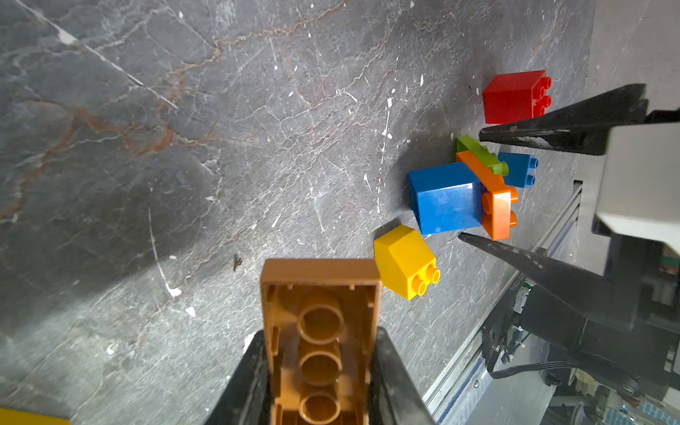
[request] what is distance between the point at <439, 415> and the yellow brick at pixel <404, 262>
(in m)
[reply] roughly 0.246m
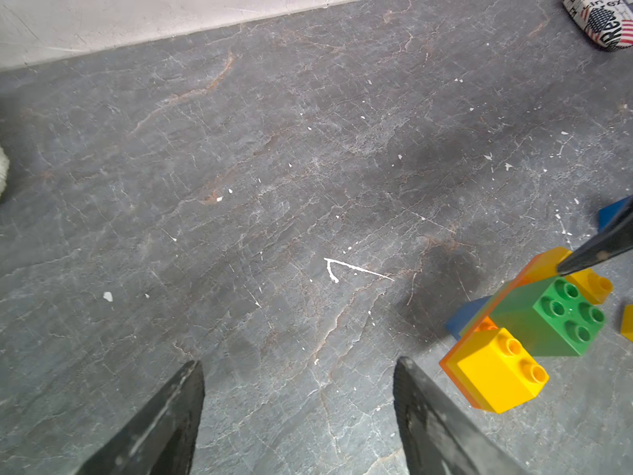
[request] what is distance between the point at <593, 332> and the flag-printed can at pixel <603, 23>
(in m)
[reply] roughly 0.551m
